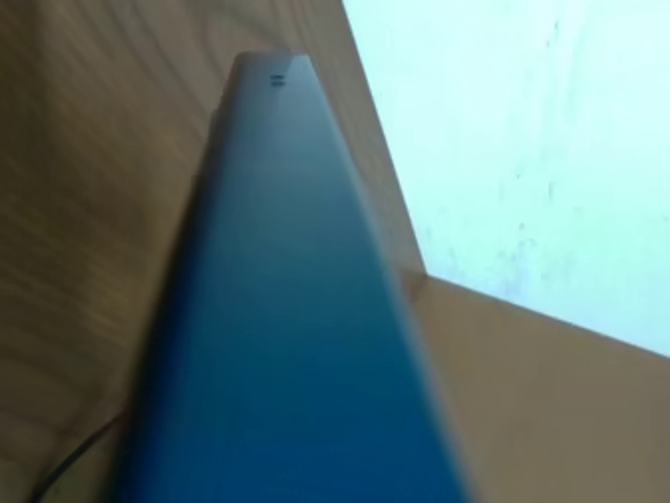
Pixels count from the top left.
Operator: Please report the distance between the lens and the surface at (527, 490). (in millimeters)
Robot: 818mm.
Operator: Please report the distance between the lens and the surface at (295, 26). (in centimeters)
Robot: 41.3cm.
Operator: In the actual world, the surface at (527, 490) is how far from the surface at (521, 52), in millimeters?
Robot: 580mm.
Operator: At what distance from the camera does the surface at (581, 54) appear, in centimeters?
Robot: 42.2cm.
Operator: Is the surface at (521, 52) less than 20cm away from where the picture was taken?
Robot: No.
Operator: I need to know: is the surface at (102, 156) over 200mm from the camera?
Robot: Yes.
